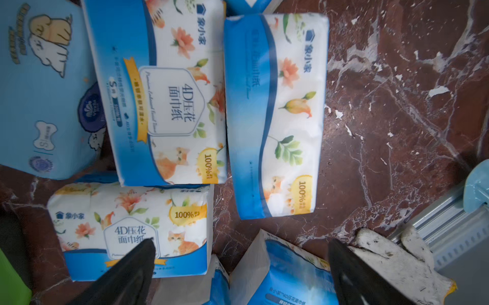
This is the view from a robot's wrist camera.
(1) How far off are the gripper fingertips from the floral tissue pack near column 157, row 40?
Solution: Around 13 centimeters, I'd say.
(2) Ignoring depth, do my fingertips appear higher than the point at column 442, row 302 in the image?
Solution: Yes.
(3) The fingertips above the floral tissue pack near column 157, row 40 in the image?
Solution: No.
